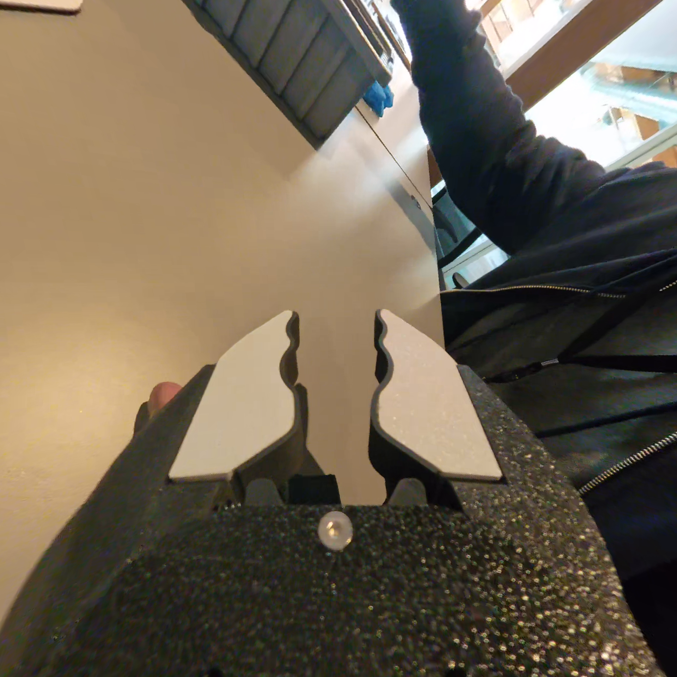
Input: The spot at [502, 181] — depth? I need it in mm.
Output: 443
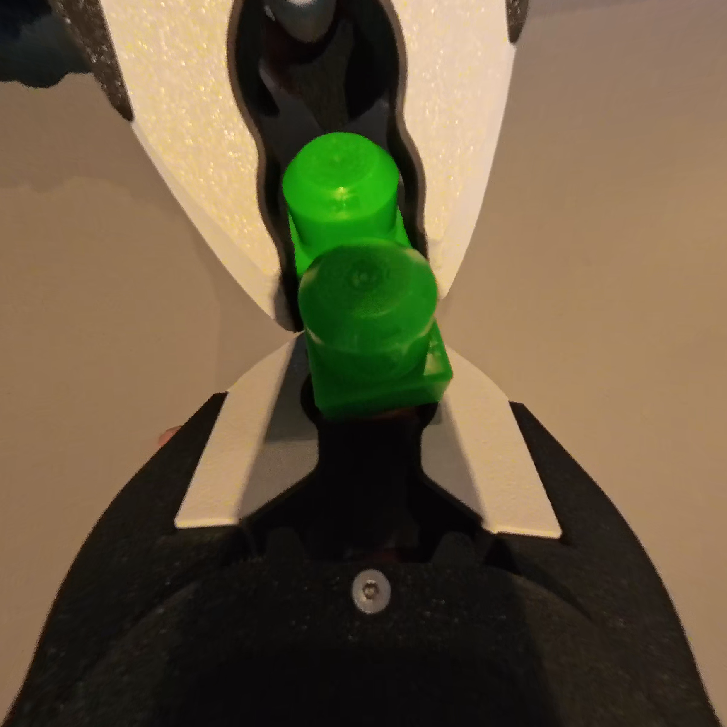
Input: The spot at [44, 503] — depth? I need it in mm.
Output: 147
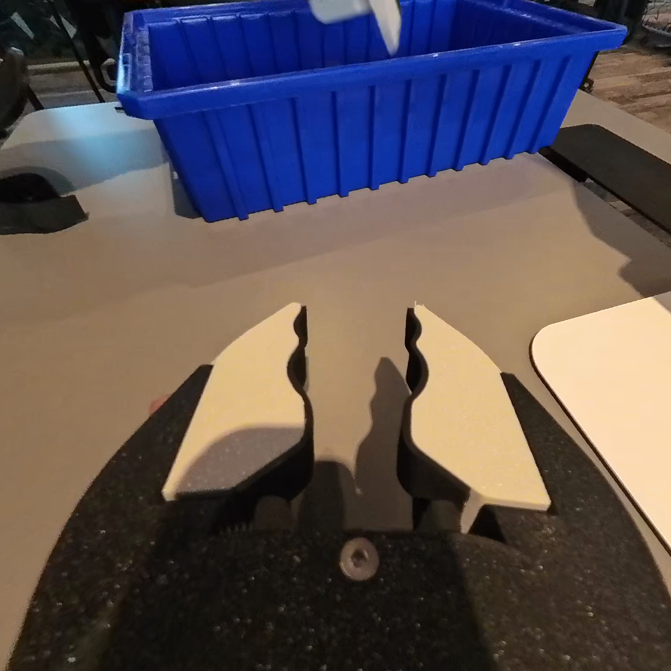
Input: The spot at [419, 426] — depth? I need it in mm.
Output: 76
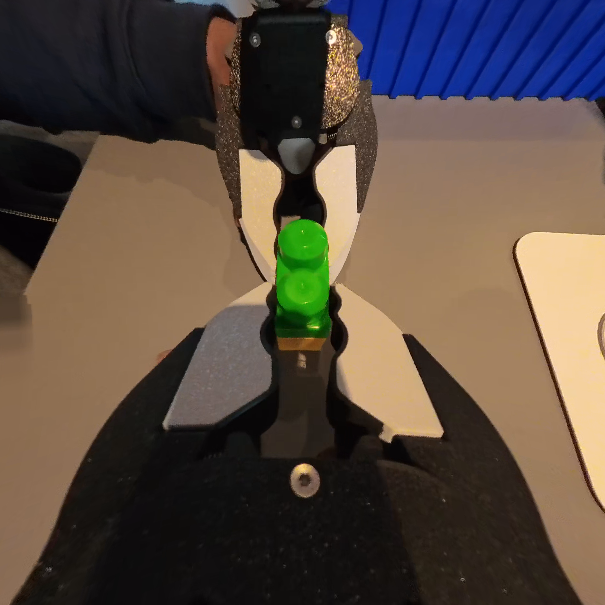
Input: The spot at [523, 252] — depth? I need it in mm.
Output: 228
